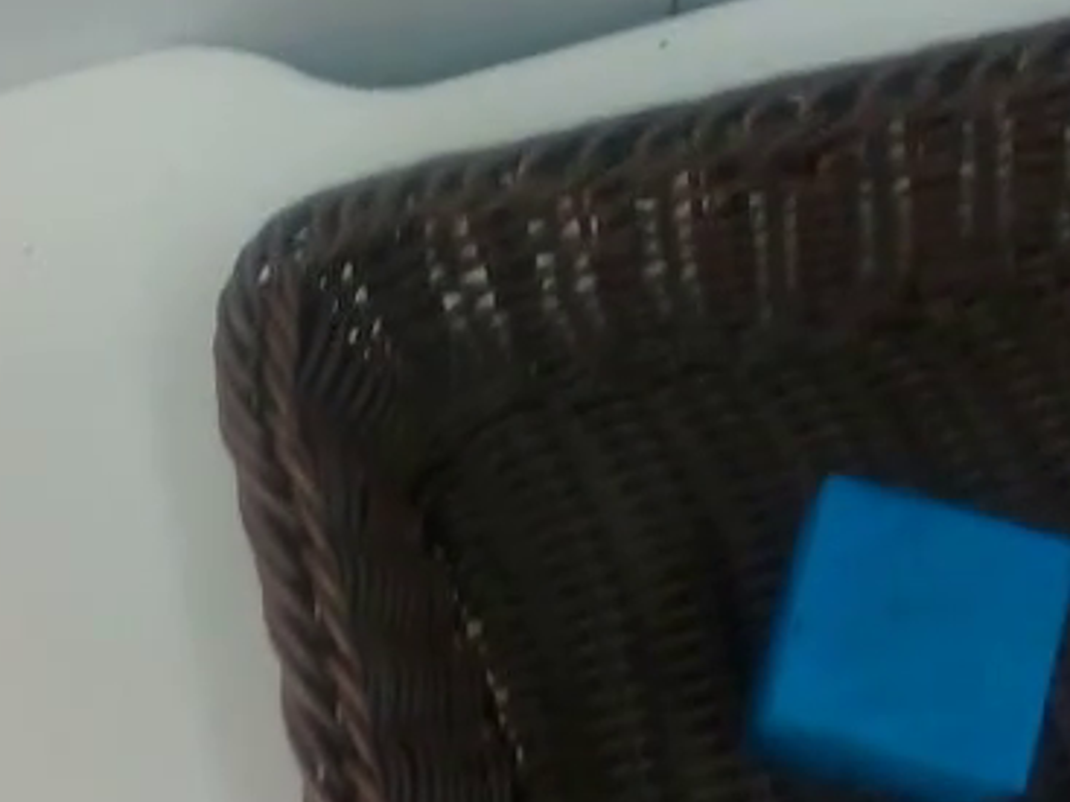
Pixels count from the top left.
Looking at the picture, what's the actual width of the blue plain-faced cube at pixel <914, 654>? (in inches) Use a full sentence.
A gripper closing on the blue plain-faced cube at pixel <914, 654> needs an opening of about 2 inches.
